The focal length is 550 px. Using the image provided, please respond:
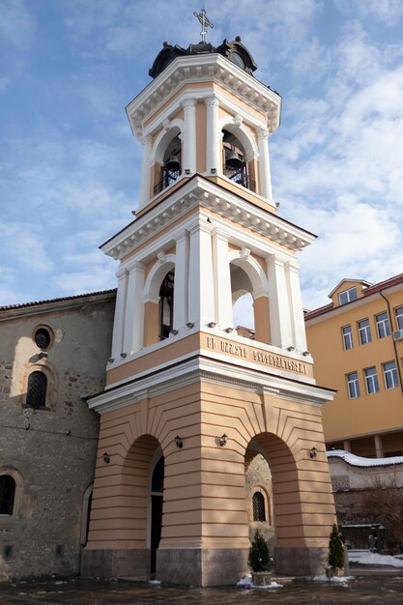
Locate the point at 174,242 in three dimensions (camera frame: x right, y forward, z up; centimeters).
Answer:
(-85, 1734, 189)

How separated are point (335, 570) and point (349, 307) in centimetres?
1908

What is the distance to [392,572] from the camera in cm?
1506

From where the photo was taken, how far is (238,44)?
20.8 metres

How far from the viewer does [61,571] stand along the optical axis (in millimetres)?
15148

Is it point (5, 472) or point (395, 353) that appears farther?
point (395, 353)

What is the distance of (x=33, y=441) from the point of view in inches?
619

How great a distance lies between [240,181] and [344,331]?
1438 centimetres

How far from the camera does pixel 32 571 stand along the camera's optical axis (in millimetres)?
14633

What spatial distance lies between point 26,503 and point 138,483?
10.2 ft

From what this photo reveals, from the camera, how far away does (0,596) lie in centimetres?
1124

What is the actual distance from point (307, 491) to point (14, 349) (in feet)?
30.5

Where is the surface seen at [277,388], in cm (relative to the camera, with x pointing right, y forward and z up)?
(215, 1559, -241)

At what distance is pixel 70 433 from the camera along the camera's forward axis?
16609mm

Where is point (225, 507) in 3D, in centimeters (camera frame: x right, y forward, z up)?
(57, 1307, -485)

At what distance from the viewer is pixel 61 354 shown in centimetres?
1736

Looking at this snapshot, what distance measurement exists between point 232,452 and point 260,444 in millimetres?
2288

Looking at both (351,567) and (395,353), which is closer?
(351,567)

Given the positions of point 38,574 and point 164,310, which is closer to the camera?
point 38,574

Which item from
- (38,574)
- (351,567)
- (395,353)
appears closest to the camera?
(38,574)

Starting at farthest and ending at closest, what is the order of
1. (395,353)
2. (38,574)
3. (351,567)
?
1. (395,353)
2. (351,567)
3. (38,574)

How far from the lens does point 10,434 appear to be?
15320 mm

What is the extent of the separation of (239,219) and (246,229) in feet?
1.51
